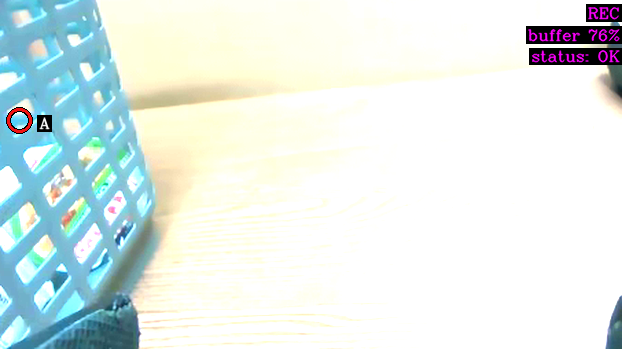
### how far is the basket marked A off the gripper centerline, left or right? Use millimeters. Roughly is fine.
left by 184 mm

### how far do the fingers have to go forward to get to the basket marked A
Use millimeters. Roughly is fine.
~150 mm

